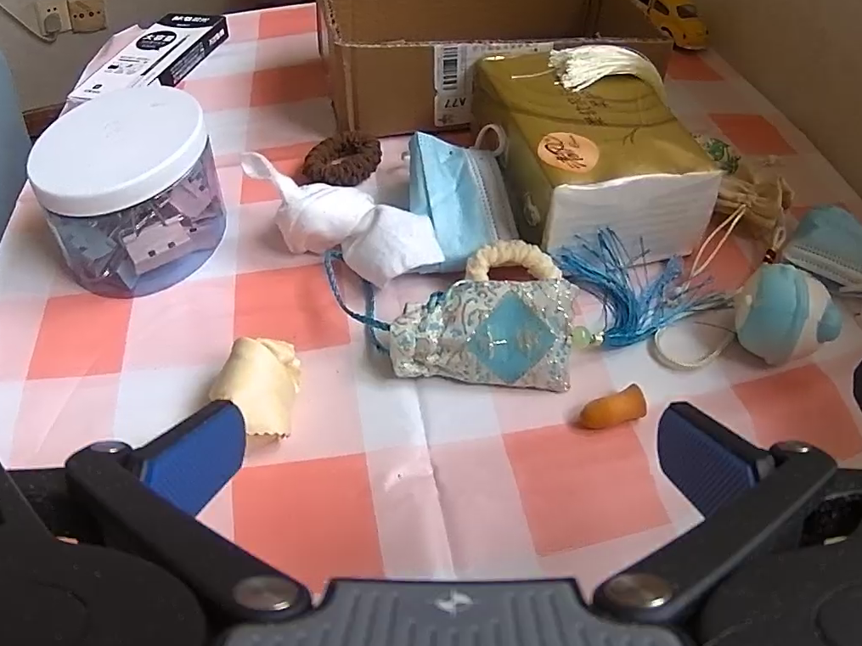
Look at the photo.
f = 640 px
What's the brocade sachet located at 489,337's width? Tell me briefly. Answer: Somewhere near 4.3 centimeters.
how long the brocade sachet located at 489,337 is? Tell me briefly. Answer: around 7.4 centimeters
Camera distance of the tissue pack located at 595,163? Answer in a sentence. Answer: I'd estimate 28.9 centimeters.
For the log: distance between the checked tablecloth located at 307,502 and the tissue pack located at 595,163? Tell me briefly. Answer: Approximately 19.5 centimeters.
